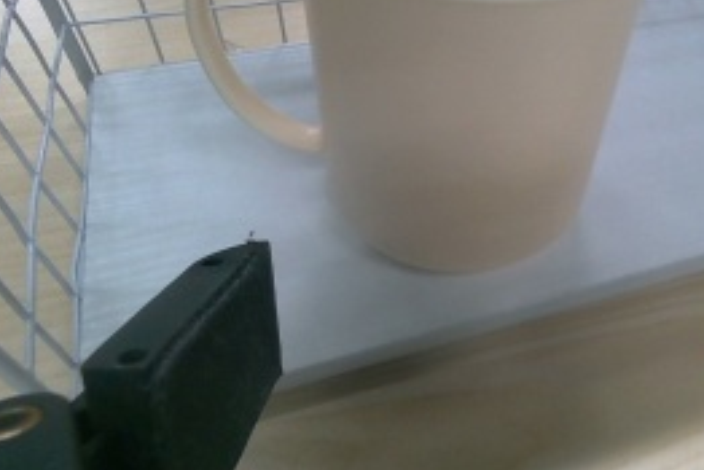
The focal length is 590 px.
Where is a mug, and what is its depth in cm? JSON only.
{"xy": [474, 6], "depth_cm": 10.9}
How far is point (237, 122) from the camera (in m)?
0.220
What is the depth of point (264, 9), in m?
0.289
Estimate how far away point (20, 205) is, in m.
0.208
